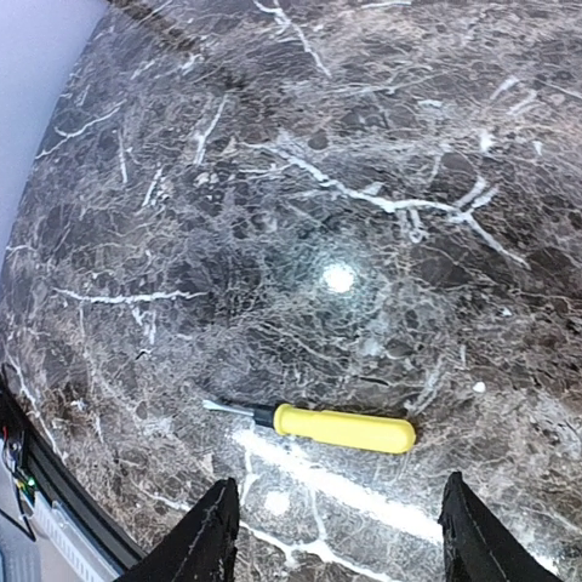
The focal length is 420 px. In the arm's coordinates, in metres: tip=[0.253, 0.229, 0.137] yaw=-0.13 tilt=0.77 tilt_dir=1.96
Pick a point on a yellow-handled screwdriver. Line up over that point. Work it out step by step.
Yellow-handled screwdriver: at (357, 431)
Where the gripper would land: (447, 433)
Gap right in the picture ≈ -0.045 m
Gap up in the picture ≈ 0.003 m
Picture right, in the arm's axes = (cos(yaw), sin(yaw)) = (cos(-0.13), sin(-0.13)) = (0.992, -0.130)
Picture up, in the arm's axes = (-sin(yaw), cos(yaw)) = (0.130, 0.992)
Move = gap right * picture right + gap up * picture up = -0.045 * (0.992, -0.130) + 0.003 * (0.130, 0.992) = (-0.044, 0.009) m
New position = tip + move = (0.253, 0.229) + (-0.044, 0.009) = (0.209, 0.238) m
Length of the move = sqrt((-0.044)^2 + 0.009^2) = 0.045 m
Lined up to begin with (within 0.02 m)? 0.045 >= 0.02, so no
